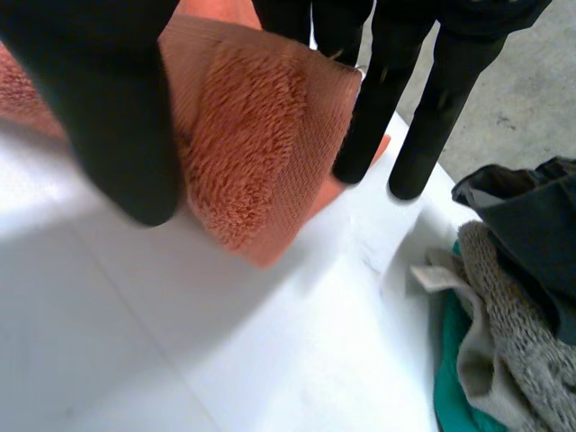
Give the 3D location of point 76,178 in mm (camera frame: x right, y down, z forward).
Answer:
(-86, -14, 145)

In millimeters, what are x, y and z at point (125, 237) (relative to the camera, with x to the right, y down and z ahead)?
(-65, 10, 143)

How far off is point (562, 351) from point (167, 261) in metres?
0.181

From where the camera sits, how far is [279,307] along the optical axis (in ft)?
0.579

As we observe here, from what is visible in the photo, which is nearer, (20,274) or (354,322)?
(20,274)

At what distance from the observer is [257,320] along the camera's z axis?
0.164 meters

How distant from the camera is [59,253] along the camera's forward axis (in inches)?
4.94

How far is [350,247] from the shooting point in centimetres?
24.5

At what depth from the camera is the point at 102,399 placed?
0.111 meters

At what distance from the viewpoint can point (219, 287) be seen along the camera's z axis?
6.34 inches

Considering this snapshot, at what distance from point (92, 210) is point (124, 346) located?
2.18 inches

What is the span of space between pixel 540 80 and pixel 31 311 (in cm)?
59.8

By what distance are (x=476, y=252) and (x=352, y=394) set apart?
5.01 inches

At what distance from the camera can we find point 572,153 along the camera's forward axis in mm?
490

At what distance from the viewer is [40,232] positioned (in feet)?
0.410

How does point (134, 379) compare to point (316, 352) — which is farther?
point (316, 352)

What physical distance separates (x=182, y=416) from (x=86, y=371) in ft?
0.117

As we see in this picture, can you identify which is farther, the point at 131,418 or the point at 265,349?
the point at 265,349

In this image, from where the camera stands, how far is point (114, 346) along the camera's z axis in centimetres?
12.2

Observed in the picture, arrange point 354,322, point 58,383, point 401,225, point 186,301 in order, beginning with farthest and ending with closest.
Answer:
point 401,225 → point 354,322 → point 186,301 → point 58,383

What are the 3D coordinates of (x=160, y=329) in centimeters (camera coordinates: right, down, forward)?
(-4.7, 4.4, 13.4)

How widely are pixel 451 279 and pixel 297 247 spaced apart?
0.116 meters

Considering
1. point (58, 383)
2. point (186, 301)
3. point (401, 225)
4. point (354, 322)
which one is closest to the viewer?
point (58, 383)
